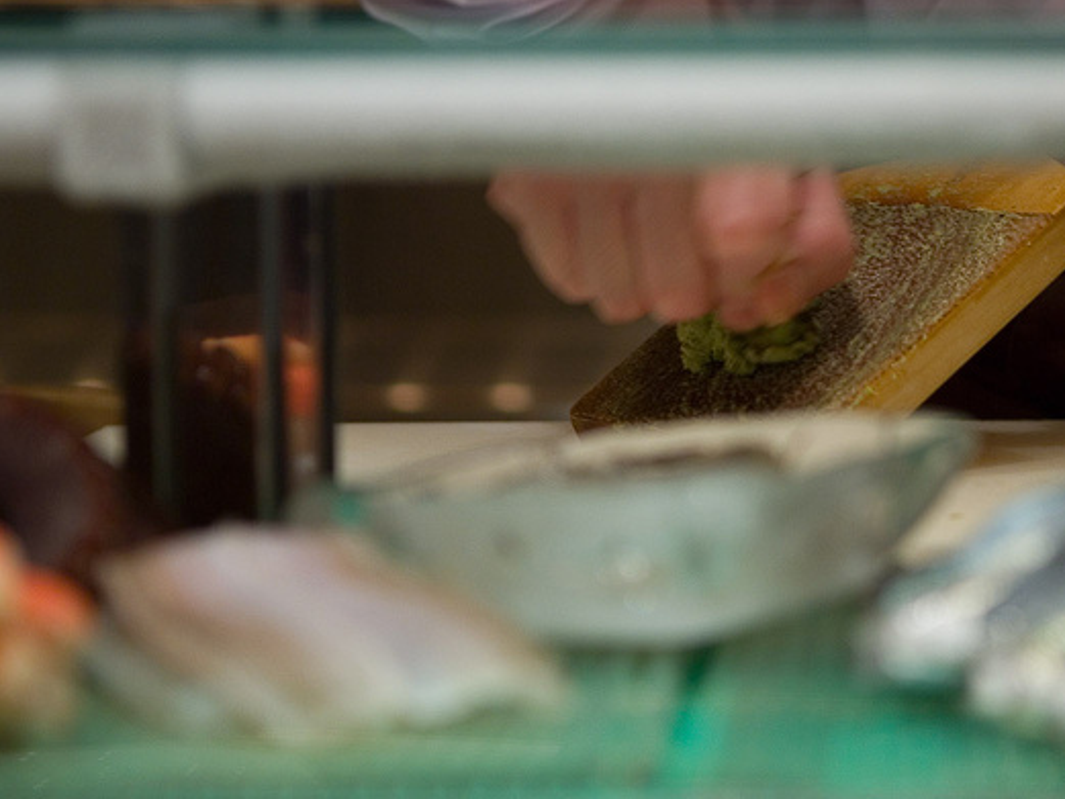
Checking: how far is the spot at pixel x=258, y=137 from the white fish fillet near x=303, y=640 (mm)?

102 mm

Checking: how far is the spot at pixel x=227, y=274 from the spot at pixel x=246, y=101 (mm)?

139 mm

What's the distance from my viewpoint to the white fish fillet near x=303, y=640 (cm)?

45.9 cm

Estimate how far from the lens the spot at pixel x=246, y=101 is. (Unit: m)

0.430 m

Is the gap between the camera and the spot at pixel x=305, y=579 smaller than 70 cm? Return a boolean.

True

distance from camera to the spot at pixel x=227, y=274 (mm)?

561 mm

